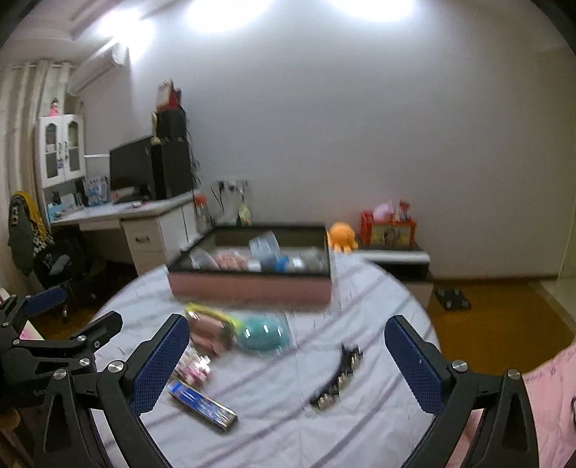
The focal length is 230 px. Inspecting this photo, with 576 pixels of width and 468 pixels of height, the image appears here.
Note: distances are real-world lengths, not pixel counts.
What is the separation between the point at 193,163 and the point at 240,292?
1451 mm

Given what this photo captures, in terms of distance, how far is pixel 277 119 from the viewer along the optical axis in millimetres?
1370

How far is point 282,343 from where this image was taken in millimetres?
266

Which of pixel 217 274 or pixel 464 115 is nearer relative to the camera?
pixel 217 274

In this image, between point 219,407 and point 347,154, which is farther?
point 347,154

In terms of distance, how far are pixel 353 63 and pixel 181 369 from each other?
66.14 inches

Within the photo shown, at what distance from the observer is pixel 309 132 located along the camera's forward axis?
1.38 metres

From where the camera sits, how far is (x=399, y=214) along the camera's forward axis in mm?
1378

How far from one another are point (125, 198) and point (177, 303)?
1680 mm

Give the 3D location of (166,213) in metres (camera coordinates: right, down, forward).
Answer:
(-0.681, -0.123, 1.187)

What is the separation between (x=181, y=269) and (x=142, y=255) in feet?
3.54

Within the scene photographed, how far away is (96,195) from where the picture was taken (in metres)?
1.68

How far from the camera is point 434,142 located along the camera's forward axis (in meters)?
1.26

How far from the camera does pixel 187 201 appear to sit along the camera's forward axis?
1.40 m

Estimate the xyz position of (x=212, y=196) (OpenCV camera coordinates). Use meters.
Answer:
(-0.535, -0.272, 1.587)

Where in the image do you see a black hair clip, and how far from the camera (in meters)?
[337, 379], 0.205 meters

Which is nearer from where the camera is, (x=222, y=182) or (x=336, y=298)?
(x=336, y=298)

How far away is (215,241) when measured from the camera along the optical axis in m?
0.58
